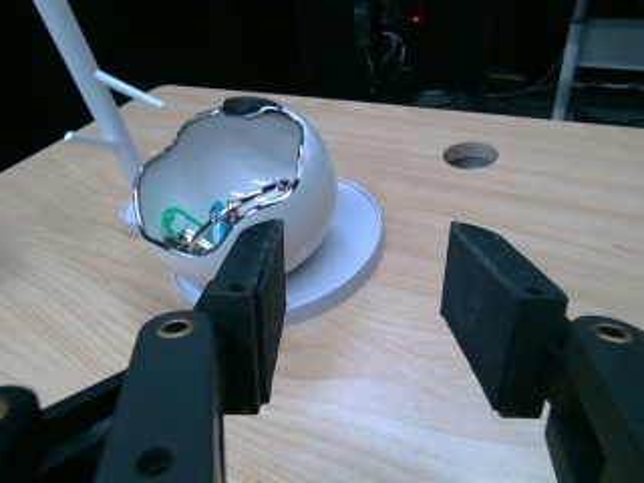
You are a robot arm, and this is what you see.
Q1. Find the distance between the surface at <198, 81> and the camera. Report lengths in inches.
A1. 56.3

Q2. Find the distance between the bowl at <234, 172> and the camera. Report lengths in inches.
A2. 13.4

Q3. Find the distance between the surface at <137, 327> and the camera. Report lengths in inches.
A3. 12.4

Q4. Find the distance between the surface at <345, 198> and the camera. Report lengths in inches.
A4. 14.4

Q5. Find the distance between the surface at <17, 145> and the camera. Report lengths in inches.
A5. 37.1

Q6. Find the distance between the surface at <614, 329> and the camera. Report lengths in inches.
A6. 2.6

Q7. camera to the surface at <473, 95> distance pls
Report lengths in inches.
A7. 61.5

